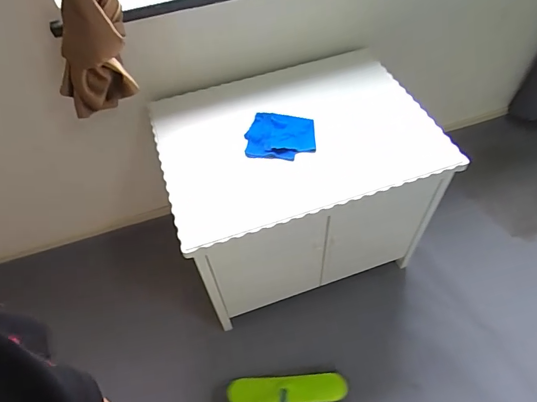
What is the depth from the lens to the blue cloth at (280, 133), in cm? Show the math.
Edge pixels: (244, 135), (315, 141)
Physical size parallel to the image plane: about 20.7 cm
Size in the image = sqrt((315 - 244)^2 + (141 - 135)^2) = 71 px
Focal length: about 390 px
Depth = focal length * physical size / size in the image = 390 * 20.7 / 71 = 113.7 cm
